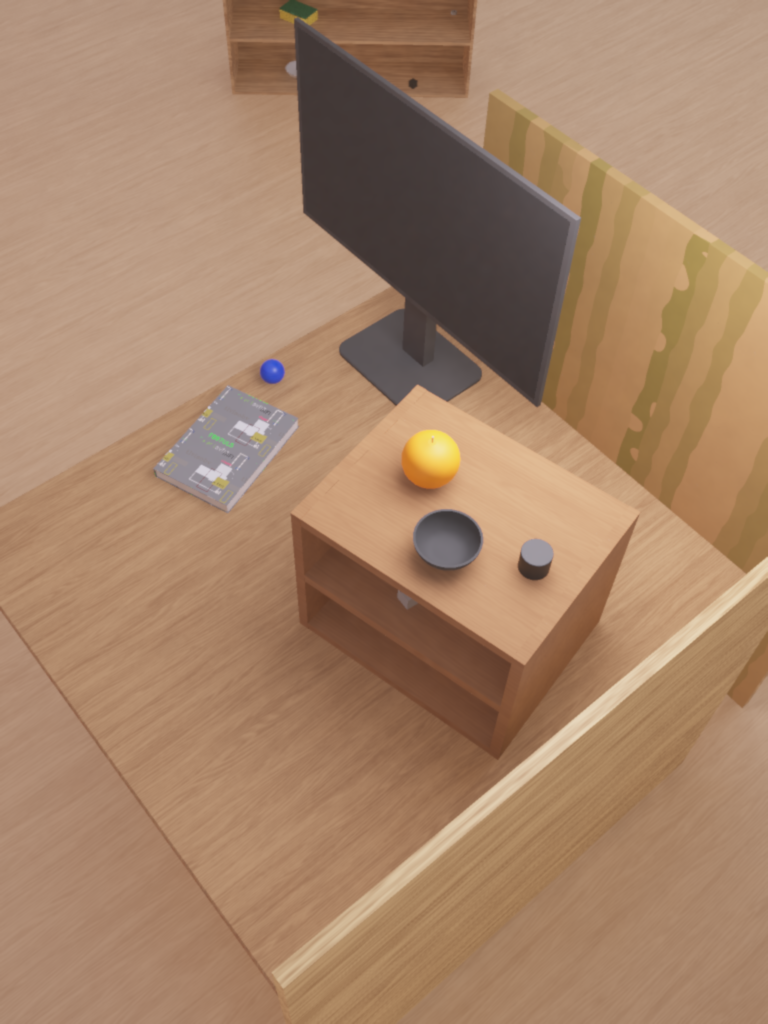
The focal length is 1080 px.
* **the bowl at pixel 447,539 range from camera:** 1.34 m.
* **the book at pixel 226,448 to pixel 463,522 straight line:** 0.56 m.
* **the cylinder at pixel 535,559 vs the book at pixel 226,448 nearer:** The cylinder.
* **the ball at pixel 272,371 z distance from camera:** 1.83 m.
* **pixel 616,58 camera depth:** 3.58 m.
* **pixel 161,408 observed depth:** 2.66 m.
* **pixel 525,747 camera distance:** 1.48 m.
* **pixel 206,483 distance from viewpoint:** 1.71 m.
